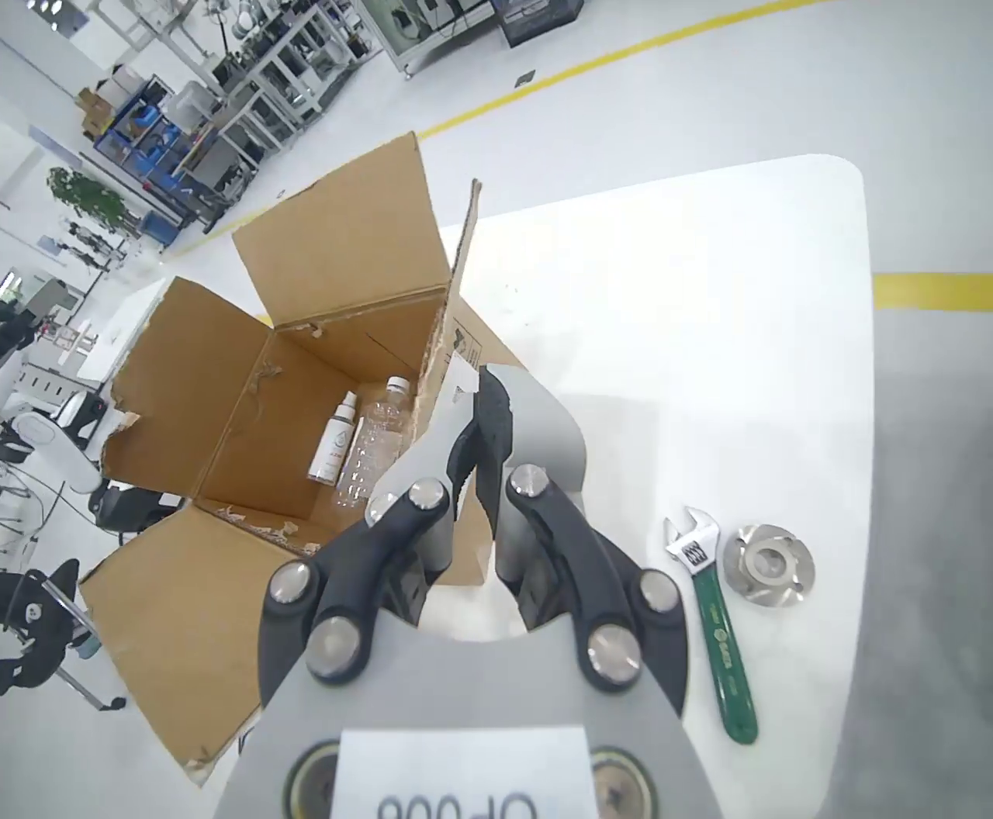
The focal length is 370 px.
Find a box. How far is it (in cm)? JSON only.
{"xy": [232, 371], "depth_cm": 44.2}
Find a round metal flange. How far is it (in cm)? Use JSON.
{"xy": [769, 563], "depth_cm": 24.2}
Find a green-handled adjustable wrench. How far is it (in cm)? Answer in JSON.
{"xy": [711, 619], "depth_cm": 25.3}
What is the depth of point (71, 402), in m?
3.219
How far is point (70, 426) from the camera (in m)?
3.180
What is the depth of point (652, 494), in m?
0.316
